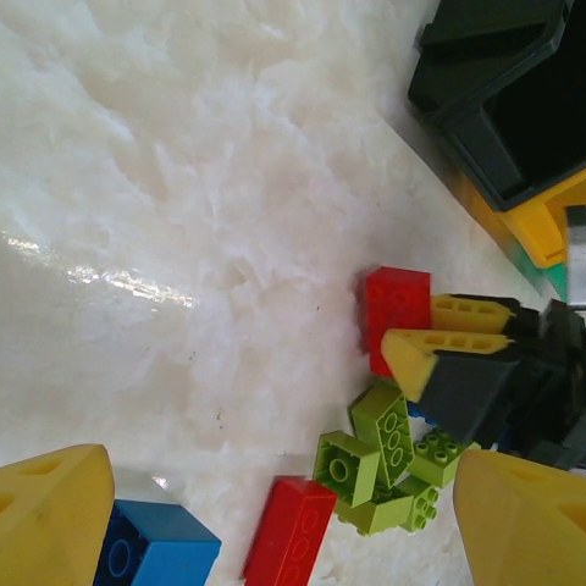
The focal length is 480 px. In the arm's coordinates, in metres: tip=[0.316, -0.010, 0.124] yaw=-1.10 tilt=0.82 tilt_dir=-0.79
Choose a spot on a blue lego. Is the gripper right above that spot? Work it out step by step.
Blue lego: at (156, 543)
Spot straight below the gripper: (60, 342)
Error right in the image ≈ 0.016 m
Error up in the image ≈ -0.076 m
Image right, in the arm's axes = (cos(yaw), sin(yaw)) = (cos(-1.10), sin(-1.10)) = (0.454, -0.891)
Image up, in the arm's axes = (-sin(yaw), cos(yaw)) = (0.891, 0.454)
Move = error right · image right + error up · image up = 0.016 · (0.454, -0.891) + (-0.076) · (0.891, 0.454) = (-0.060, -0.049) m
New position = tip + move = (0.316, -0.010) + (-0.060, -0.049) = (0.256, -0.059) m
Distance to move = √((-0.060)² + (-0.049)²) = 0.077 m
Lined up (within 0.02 m)? 0.077 ≥ 0.02, so no
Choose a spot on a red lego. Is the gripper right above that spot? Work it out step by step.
Red lego: at (297, 513)
Spot straight below the gripper: (60, 342)
Error right in the image ≈ 0.103 m
Error up in the image ≈ -0.114 m
Image right, in the arm's axes = (cos(yaw), sin(yaw)) = (cos(-1.10), sin(-1.10)) = (0.454, -0.891)
Image up, in the arm's axes = (-sin(yaw), cos(yaw)) = (0.891, 0.454)
Move = error right · image right + error up · image up = 0.103 · (0.454, -0.891) + (-0.114) · (0.891, 0.454) = (-0.055, -0.144) m
New position = tip + move = (0.316, -0.010) + (-0.055, -0.144) = (0.261, -0.154) m
Distance to move = √((-0.055)² + (-0.144)²) = 0.154 m
Lined up (within 0.02 m)? 0.154 ≥ 0.02, so no
